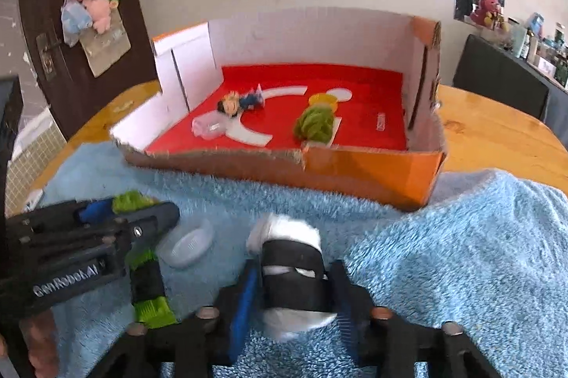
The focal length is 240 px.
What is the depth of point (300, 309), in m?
0.098
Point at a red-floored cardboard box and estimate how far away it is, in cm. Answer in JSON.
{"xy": [338, 41], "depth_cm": 24.1}
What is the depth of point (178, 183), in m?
0.174
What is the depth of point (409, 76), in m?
0.234
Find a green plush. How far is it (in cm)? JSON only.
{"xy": [314, 126], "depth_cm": 18.2}
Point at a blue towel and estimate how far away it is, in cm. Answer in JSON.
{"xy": [497, 258], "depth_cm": 11.4}
